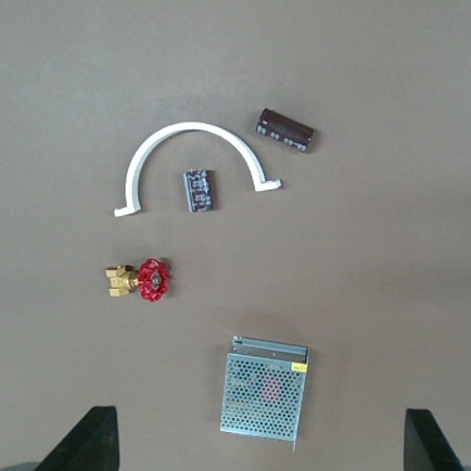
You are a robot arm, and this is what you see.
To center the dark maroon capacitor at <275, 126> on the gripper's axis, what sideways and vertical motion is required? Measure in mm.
8 millimetres to the left, 168 millimetres up

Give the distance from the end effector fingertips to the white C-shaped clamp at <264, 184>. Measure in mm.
419 millimetres

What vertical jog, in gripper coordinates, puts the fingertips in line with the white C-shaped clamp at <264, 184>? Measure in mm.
105 millimetres up

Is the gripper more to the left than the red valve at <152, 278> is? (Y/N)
N

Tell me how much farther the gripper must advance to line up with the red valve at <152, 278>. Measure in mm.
420 millimetres

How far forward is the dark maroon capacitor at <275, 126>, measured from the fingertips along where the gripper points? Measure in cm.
39.5 centimetres

